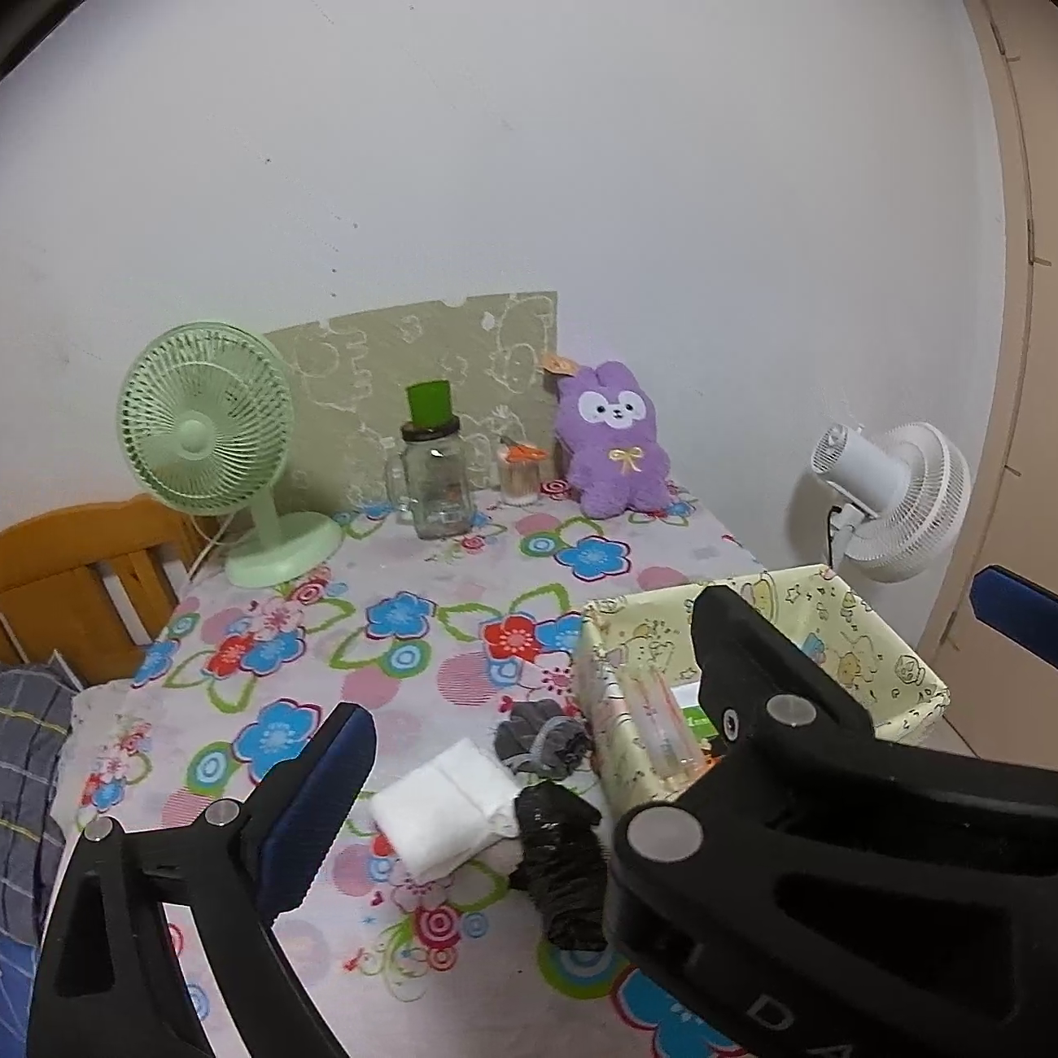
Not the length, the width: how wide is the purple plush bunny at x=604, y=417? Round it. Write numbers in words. five inches
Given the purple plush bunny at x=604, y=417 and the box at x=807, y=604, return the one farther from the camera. the purple plush bunny
